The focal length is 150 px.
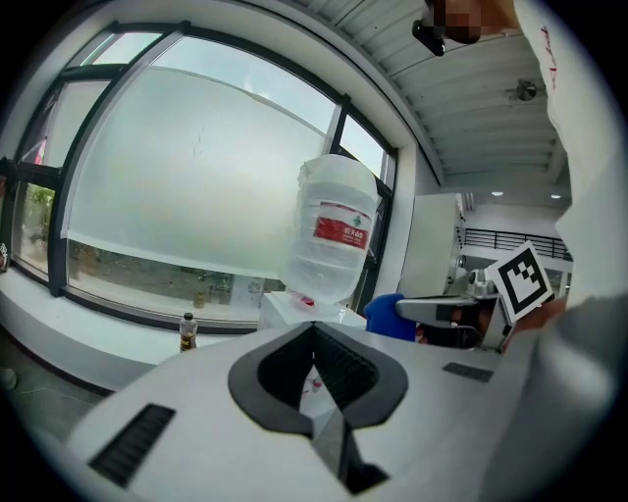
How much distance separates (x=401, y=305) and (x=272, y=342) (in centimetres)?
17.8

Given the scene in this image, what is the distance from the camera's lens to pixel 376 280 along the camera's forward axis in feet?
5.036

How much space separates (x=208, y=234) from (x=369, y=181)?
862mm

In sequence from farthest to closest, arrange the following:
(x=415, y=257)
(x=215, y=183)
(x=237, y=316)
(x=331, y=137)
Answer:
(x=415, y=257) → (x=331, y=137) → (x=237, y=316) → (x=215, y=183)

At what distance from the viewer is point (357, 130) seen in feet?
4.279

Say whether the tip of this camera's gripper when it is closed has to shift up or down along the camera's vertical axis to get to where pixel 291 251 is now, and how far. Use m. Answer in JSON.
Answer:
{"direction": "up", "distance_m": 0.052}

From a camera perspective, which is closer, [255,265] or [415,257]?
[255,265]

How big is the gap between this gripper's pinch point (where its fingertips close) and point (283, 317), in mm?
303

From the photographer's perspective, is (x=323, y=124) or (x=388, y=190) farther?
(x=388, y=190)

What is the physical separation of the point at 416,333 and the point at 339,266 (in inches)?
9.74

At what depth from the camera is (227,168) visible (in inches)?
29.63

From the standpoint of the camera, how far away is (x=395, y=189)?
1.540 metres

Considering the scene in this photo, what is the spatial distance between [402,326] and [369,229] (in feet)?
1.041

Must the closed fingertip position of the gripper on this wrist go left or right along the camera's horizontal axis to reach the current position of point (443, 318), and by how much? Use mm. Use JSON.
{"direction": "right", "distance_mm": 140}

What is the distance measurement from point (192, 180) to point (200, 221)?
9.52 inches

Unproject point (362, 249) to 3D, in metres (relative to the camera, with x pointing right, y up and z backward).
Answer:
(0.142, 0.004, -0.427)

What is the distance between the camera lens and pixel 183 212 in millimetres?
661

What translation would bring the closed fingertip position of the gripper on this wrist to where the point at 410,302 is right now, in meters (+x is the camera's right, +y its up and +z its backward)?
(0.117, -0.014, -0.058)

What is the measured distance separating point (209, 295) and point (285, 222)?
28.25 inches

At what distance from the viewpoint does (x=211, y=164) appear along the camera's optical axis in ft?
2.295

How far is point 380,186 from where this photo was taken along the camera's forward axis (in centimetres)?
143.7

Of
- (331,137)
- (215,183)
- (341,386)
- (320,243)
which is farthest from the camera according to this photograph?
(331,137)

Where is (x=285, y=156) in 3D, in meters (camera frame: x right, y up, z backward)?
(-0.207, 0.668, -0.931)

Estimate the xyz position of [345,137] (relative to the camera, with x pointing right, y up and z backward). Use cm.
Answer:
(30.5, 110.4, -122.3)

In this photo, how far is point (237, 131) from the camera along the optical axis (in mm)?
739

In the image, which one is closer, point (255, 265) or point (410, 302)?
point (410, 302)

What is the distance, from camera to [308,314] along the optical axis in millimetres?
415
